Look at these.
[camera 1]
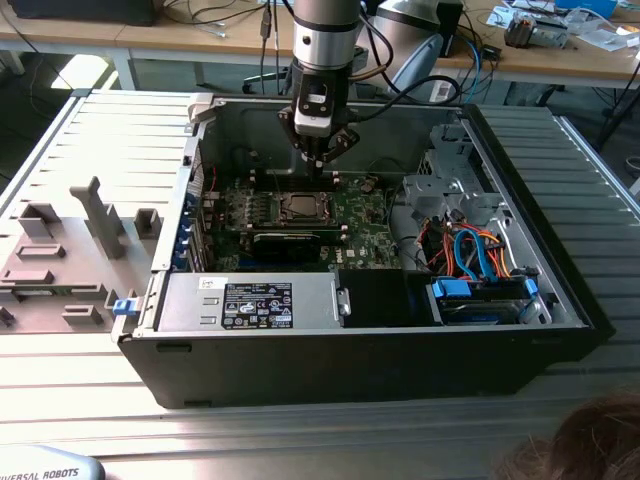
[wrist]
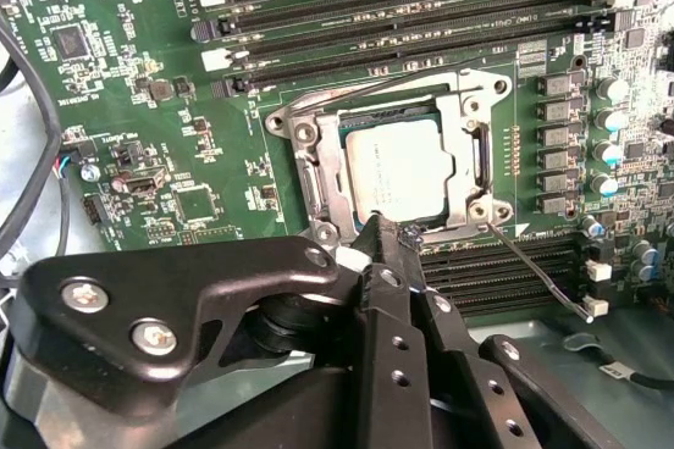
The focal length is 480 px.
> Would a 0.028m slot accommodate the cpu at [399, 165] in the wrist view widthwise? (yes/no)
no
